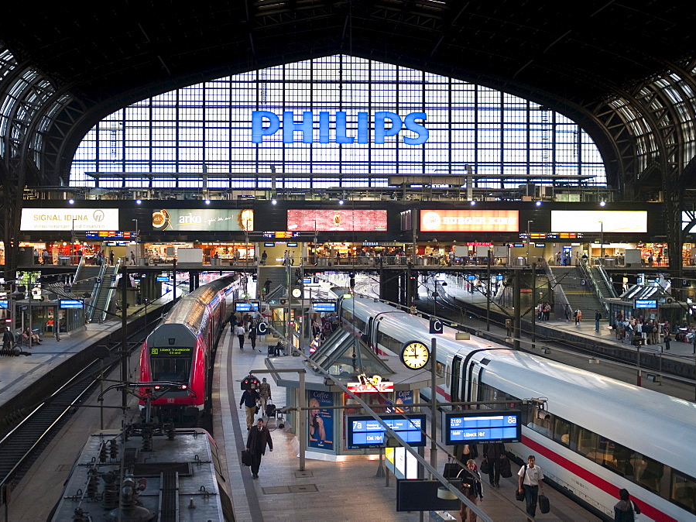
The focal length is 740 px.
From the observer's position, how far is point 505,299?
2493 inches

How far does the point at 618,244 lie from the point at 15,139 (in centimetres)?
5674

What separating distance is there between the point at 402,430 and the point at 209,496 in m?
5.74

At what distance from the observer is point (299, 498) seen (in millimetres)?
15844

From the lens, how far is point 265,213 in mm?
65201

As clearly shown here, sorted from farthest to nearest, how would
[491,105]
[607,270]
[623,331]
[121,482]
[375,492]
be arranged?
[491,105] → [607,270] → [623,331] → [375,492] → [121,482]

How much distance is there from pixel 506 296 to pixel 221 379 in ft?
124

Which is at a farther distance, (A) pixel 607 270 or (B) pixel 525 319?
(A) pixel 607 270

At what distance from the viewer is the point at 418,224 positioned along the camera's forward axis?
6555 cm

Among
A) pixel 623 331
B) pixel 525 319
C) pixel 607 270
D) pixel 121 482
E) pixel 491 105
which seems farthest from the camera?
pixel 491 105

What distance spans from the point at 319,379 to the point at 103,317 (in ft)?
114

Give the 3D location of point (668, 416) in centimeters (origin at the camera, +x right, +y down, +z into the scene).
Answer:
(574, 278, 1328)

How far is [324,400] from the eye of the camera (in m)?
18.7

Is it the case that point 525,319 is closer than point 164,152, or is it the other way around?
point 525,319

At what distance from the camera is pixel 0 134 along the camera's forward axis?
63.8 metres

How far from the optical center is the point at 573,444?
50.7 feet

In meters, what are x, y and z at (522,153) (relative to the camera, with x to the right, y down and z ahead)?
(17.61, -10.79, 74.36)

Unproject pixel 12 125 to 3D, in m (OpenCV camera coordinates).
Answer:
(-27.44, -11.10, 59.65)

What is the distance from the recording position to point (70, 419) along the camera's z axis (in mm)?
23887

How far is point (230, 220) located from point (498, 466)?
5150cm

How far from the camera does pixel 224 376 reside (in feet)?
103

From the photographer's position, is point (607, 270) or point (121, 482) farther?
point (607, 270)

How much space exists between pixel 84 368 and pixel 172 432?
75.9 ft
